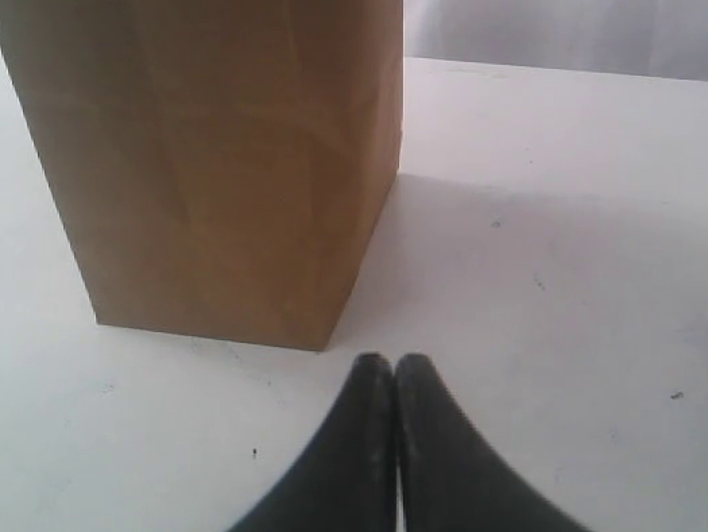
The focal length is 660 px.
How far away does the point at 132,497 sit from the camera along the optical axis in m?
0.309

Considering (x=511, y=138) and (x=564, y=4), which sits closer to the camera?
(x=511, y=138)

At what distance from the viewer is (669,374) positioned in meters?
0.348

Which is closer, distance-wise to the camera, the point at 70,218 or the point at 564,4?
the point at 70,218

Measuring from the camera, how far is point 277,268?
0.351 m

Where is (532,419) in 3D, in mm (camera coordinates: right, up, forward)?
(88, -75, 331)

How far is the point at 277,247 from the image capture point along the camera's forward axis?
1.125ft

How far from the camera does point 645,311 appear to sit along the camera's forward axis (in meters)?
0.389

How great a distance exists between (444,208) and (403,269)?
0.082m

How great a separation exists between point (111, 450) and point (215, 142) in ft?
0.510

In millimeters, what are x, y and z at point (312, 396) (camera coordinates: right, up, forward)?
(-21, -67, 351)

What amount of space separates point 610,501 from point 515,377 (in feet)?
0.259

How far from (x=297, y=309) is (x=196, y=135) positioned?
109 millimetres

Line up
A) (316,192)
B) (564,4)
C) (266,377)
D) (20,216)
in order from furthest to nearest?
(564,4)
(20,216)
(266,377)
(316,192)

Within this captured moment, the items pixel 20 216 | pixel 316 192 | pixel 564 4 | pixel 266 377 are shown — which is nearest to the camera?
pixel 316 192

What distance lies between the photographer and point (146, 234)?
358 mm

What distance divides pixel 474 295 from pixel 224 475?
0.181 meters

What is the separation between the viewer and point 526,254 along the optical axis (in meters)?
0.441

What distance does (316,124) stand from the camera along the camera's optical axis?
0.299 meters

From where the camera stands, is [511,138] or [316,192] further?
[511,138]

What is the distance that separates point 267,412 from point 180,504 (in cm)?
6.0

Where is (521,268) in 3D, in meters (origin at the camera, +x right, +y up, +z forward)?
(0.109, -0.001, 0.429)

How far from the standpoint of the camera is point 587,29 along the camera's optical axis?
0.733 meters
